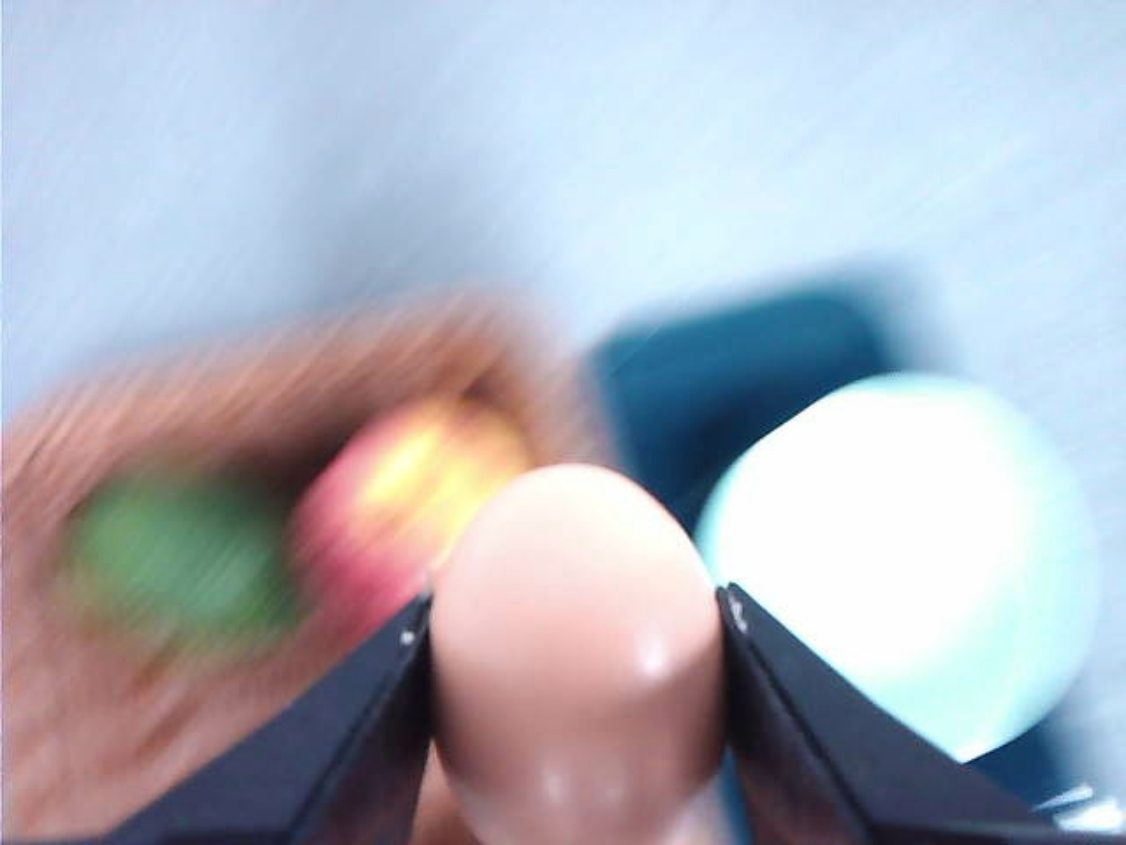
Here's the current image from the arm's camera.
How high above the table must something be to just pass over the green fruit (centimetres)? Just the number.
6.8
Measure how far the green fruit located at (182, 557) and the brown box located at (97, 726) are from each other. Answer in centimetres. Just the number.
7.3
